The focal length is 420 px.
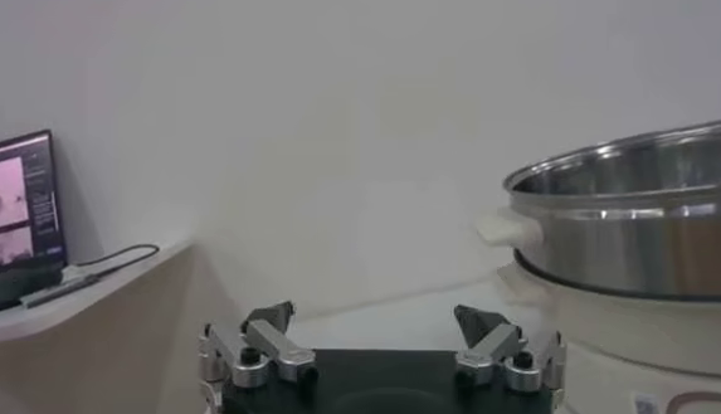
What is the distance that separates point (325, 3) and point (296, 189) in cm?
31.9

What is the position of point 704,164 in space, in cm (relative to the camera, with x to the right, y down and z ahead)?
(37.7, -4.7, 45.4)

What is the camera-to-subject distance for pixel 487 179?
716mm

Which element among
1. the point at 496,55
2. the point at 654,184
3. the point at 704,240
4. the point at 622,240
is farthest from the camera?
the point at 496,55

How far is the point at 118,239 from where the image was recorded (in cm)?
78.5

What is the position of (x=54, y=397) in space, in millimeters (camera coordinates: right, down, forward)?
(-634, 393, 841)

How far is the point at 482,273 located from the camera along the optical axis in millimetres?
736

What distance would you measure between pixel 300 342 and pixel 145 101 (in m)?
0.512

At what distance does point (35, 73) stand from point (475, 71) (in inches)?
31.32

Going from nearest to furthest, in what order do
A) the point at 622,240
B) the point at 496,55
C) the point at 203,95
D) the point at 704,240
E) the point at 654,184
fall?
1. the point at 704,240
2. the point at 622,240
3. the point at 654,184
4. the point at 496,55
5. the point at 203,95

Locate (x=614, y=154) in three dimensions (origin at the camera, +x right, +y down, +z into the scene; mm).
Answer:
(299, -62, 488)

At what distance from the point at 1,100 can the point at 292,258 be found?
62.6 centimetres

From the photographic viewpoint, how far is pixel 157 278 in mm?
787

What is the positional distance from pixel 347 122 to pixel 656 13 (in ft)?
1.696

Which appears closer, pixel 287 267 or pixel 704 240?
pixel 704 240

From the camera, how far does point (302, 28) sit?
71.0 centimetres

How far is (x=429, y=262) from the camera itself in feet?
2.431

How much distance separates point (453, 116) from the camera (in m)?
0.707

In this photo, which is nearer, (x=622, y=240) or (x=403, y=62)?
(x=622, y=240)

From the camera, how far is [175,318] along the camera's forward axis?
2.611 feet

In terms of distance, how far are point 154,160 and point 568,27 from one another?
2.459ft

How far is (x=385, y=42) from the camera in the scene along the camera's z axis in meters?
0.701

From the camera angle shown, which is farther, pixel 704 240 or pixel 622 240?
pixel 622 240
